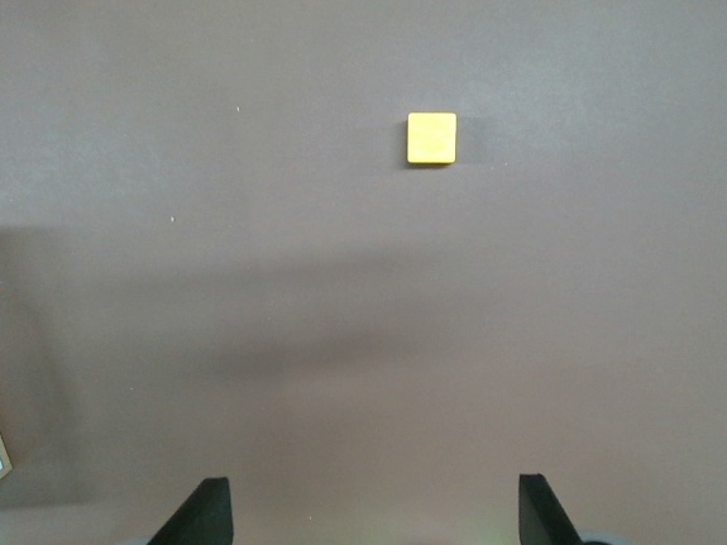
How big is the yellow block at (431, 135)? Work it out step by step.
Real size ~ 5.0 cm
Opposite edges: (431, 113), (431, 162)
Apparent size = 162 - 113 = 49 px
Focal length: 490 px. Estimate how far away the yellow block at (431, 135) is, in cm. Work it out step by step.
Depth = focal length * real size / apparent size = 490 * 5.0 / 49 = 50.0 cm
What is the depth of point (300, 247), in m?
0.594
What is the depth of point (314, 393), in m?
0.643
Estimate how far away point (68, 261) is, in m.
0.609
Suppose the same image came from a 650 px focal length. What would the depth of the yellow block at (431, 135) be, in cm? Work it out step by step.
Depth = focal length * real size / apparent size = 650 * 5.0 / 49 = 66.3 cm
